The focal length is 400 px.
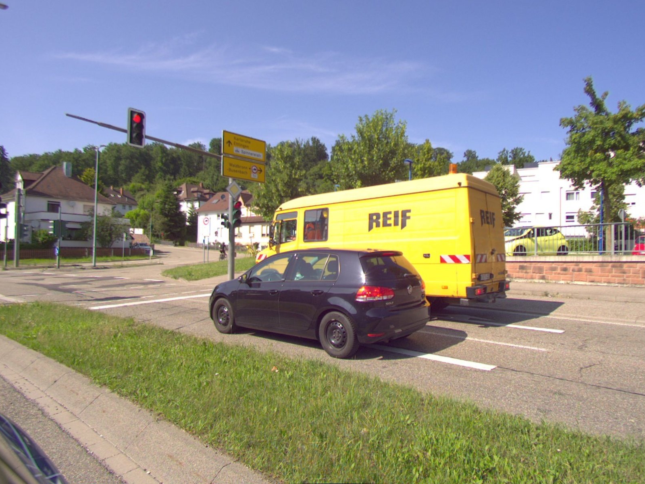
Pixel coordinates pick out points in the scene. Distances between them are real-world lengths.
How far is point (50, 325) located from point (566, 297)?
1179 cm

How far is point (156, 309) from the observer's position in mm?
10302

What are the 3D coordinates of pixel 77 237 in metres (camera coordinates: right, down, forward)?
(-28.24, -0.47, 47.71)

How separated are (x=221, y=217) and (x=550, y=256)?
61490 millimetres

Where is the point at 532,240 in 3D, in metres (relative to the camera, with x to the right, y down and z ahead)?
(8.59, -0.05, 16.03)

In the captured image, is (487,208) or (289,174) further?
(289,174)

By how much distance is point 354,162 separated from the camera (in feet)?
65.6

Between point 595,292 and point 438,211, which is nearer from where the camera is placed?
point 438,211

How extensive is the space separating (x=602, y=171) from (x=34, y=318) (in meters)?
16.0

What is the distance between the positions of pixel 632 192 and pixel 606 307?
46909 mm

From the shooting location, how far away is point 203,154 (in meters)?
16.9

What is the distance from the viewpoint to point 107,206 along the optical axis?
57664mm

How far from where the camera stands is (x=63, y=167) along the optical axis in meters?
56.5

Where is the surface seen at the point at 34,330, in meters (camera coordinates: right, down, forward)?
(-4.50, 1.35, 6.52)

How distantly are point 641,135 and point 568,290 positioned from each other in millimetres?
6859

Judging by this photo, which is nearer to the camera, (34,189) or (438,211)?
(438,211)

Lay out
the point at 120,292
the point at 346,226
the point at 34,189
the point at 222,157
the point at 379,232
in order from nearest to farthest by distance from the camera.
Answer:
the point at 379,232
the point at 346,226
the point at 120,292
the point at 222,157
the point at 34,189

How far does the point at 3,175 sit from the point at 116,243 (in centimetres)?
3460

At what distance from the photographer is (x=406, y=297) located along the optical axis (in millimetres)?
5139

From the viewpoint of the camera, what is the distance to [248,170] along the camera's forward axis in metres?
18.3

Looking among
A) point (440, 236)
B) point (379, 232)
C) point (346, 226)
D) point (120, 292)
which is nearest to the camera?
point (440, 236)

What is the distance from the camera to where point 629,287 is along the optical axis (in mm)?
11726

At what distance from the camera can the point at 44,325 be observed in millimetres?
7067
